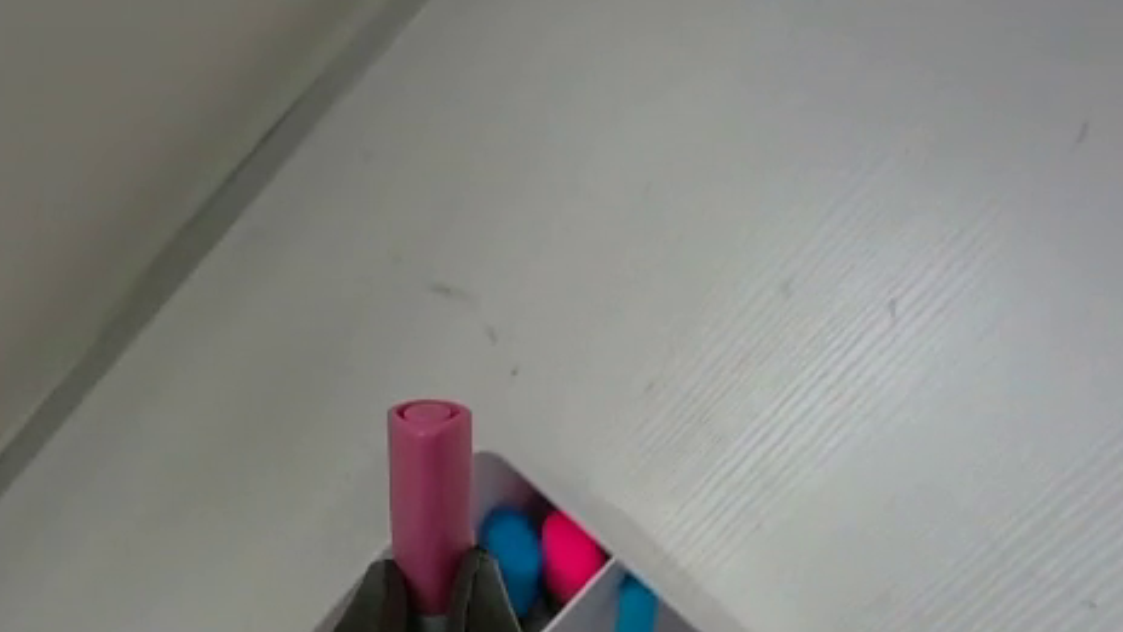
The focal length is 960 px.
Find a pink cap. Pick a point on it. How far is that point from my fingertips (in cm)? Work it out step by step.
Where the fingertips would meet: pixel (440, 583), depth ≈ 14.9 cm
Pink cap: pixel (429, 429), depth ≈ 12.3 cm
Forward = object depth - fingertip depth = 12.3 - 14.9 = -2.6 cm
Right of the fingertips ≈ -0.1 cm
Down from the fingertips ≈ -2.3 cm
Distance = √(forward² + right² + down²) = √((-2.6)² + (-0.1)² + (-2.3)²) = 3.5 cm
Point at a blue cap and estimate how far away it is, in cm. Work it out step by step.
Position in the image: (509, 538)
Edges: (493, 510), (537, 596)
Size in the image = √((537 - 493)² + (596 - 510)²) = 97 px
True size ≈ 3.1 cm
Distance from the camera = focal length × true size / size in the image = 960 × 3.1 / 97 = 30.7 cm
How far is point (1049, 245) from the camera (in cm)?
34.6
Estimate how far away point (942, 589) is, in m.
0.343
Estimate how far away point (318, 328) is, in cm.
45.7
